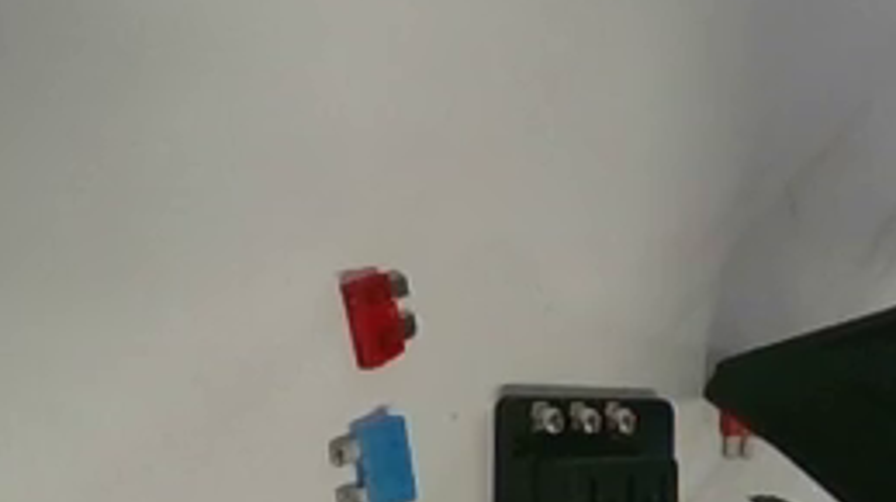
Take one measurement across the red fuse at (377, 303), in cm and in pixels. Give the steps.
True size ≈ 2.0 cm
Edges: (369, 267), (390, 361)
Apparent size = √((390 - 369)² + (361 - 267)²) = 96 px
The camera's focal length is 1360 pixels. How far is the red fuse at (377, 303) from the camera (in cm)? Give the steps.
Depth = focal length × true size / apparent size = 1360 × 2.0 / 96 = 28.3 cm
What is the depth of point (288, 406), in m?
0.271
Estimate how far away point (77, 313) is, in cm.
23.6
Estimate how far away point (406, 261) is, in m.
0.296
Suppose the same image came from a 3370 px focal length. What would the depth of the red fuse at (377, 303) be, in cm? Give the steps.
Depth = focal length × true size / apparent size = 3370 × 2.0 / 96 = 70.2 cm
